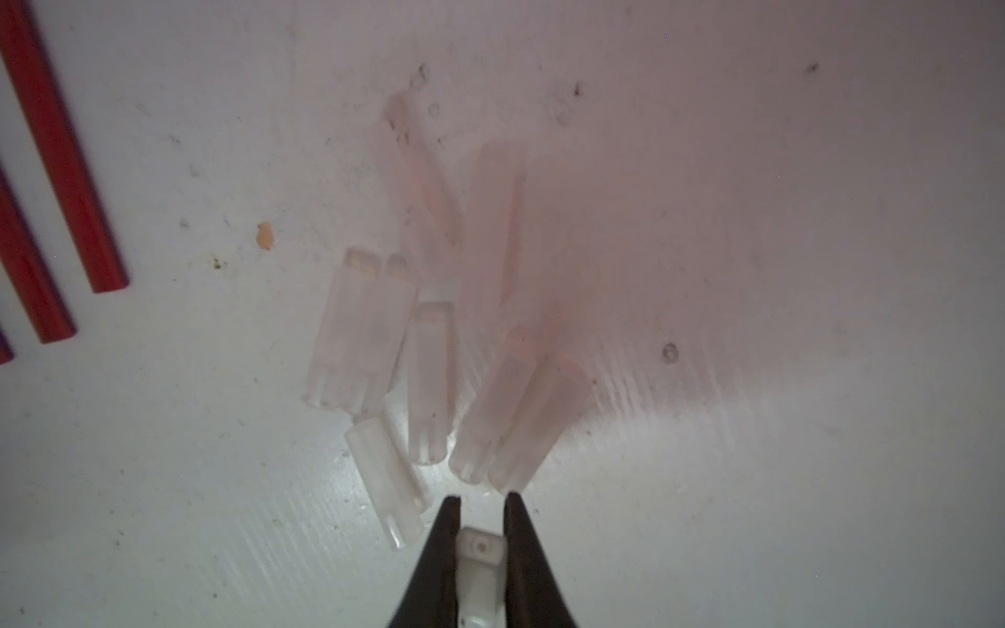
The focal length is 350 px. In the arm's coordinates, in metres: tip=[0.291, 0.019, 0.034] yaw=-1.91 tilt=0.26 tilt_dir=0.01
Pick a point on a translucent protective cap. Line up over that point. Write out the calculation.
Translucent protective cap: pixel (385, 472)
Going straight down, the gripper lands at: (487, 513)
Offset right in the image ~ -0.040 m
Offset up in the image ~ -0.011 m (as if seen from straight overhead; perspective puts the point's pixel above the landing spot)
Image right, in the arm's axes = (cos(yaw), sin(yaw)) = (cos(-1.91), sin(-1.91)) = (-0.333, -0.943)
Image up, in the arm's axes = (-sin(yaw), cos(yaw)) = (0.943, -0.333)
Move = offset right * image right + offset up * image up = -0.040 * (-0.333, -0.943) + (-0.011) * (0.943, -0.333) = (0.003, 0.041) m
Goal = tip + move = (0.291, 0.019) + (0.003, 0.041) = (0.294, 0.060) m
Length of the move = sqrt(0.003**2 + 0.041**2) = 0.041 m
Lined up already (within 0.02 m)? 0.041 >= 0.02, so no
